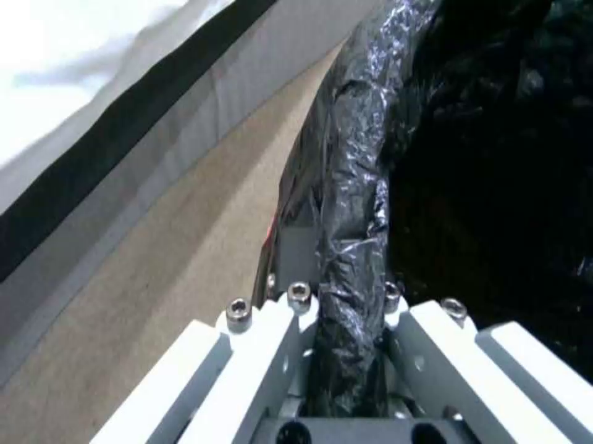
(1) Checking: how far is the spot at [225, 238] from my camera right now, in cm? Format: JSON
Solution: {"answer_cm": 57.1}
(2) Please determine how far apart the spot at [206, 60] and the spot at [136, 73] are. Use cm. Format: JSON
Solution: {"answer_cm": 18.0}
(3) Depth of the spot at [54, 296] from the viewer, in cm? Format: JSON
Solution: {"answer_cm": 44.5}
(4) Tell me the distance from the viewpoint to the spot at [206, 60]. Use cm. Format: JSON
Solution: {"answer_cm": 47.9}
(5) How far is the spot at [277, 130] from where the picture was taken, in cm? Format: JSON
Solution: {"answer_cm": 71.1}
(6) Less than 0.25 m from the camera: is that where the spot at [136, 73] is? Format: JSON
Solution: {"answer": false}
